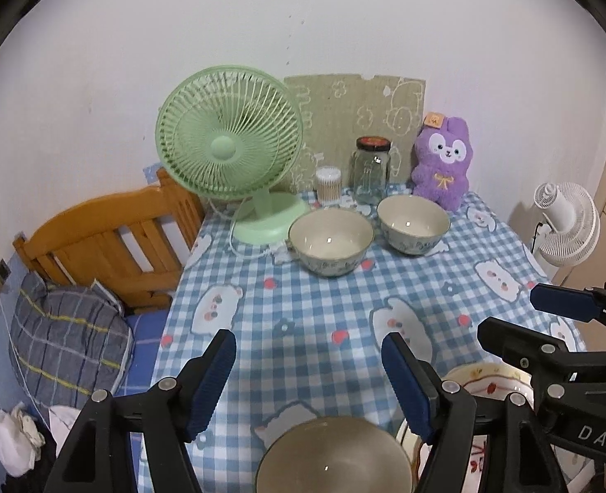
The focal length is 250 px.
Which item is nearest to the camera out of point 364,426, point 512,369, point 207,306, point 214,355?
point 214,355

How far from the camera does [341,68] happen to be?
0.43m

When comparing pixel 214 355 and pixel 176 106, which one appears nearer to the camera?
pixel 214 355

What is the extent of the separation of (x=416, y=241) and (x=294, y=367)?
0.25 m

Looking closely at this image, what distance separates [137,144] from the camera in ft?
1.57

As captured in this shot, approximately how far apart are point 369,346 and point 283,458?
0.608 ft

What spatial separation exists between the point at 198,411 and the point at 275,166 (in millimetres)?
337

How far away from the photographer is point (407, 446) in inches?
6.37

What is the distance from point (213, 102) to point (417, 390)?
33.9 centimetres

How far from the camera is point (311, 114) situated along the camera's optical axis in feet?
1.63

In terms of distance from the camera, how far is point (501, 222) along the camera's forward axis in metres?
0.45

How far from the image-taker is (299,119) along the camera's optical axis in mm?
325

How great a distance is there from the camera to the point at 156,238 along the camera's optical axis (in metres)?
0.63

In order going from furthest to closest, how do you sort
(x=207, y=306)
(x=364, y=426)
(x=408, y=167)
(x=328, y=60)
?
(x=408, y=167) → (x=328, y=60) → (x=207, y=306) → (x=364, y=426)

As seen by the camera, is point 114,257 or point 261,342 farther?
point 114,257

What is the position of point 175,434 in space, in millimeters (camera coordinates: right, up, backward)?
(-36, -51, -49)

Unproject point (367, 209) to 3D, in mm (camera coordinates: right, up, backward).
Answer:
(139, 80, -534)

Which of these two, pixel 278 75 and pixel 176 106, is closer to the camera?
pixel 176 106

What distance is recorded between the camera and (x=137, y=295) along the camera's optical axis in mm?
769

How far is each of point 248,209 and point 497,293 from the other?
507 millimetres

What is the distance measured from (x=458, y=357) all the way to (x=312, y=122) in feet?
1.69

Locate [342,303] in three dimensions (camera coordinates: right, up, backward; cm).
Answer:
(5.6, -8.1, -35.4)

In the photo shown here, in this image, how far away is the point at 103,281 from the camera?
71.1 cm
